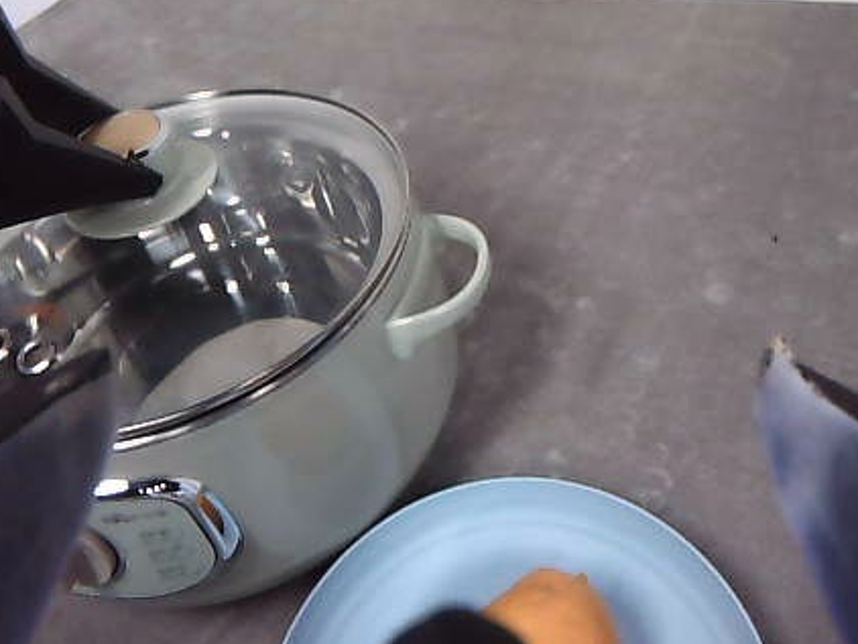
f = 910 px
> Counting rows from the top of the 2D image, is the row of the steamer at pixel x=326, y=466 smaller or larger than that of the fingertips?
The row number is larger for the steamer at pixel x=326, y=466.
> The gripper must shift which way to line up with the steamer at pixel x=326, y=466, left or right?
From what I can see, left.
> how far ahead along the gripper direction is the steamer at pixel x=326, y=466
0.205 metres.
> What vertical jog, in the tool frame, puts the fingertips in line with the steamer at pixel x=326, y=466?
You'd move 0.175 metres down.
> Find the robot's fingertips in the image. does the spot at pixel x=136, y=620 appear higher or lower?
In the image, the spot at pixel x=136, y=620 appears lower than the robot's fingertips.
